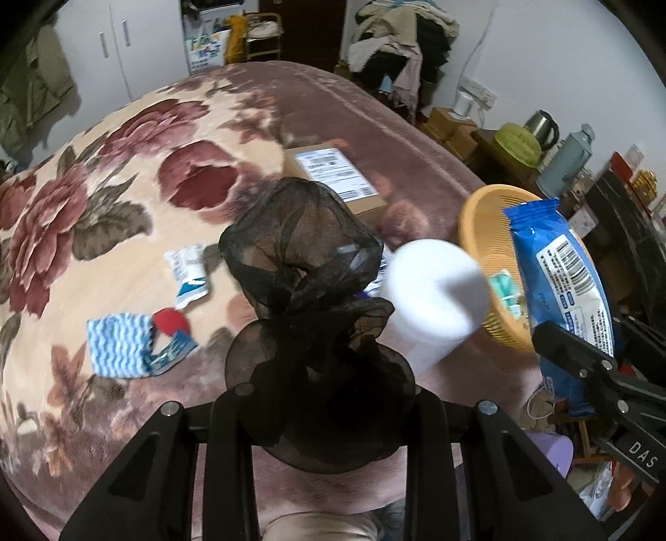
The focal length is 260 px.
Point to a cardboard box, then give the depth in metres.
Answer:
[333,179], 0.345 metres

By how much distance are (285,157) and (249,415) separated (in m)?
0.388

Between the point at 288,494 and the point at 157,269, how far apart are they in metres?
0.357

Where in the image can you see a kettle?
(541, 125)

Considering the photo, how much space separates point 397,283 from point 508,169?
0.974 metres

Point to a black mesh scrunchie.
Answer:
(308, 266)

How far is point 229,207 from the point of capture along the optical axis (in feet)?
1.273

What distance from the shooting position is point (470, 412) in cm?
6.9

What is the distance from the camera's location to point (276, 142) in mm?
476

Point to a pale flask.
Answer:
(566,154)

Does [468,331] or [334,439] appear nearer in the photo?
[334,439]

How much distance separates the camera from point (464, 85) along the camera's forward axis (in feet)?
3.626

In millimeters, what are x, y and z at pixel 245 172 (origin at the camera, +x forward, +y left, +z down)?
(429, 161, -194)

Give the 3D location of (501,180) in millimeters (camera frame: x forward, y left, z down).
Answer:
(1008, -836, -481)

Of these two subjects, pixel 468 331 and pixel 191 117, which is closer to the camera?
pixel 468 331

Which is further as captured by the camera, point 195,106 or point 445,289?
point 195,106

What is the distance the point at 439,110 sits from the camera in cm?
119.5

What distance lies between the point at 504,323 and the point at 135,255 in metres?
0.523

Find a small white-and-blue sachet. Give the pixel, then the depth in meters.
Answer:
(187,275), 0.302 meters

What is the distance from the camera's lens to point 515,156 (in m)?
0.800

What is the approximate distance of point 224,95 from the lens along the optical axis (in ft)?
1.939

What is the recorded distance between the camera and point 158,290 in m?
0.313

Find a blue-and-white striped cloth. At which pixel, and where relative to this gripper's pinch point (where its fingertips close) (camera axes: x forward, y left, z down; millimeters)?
(119, 348), offset (116, 286, 59)
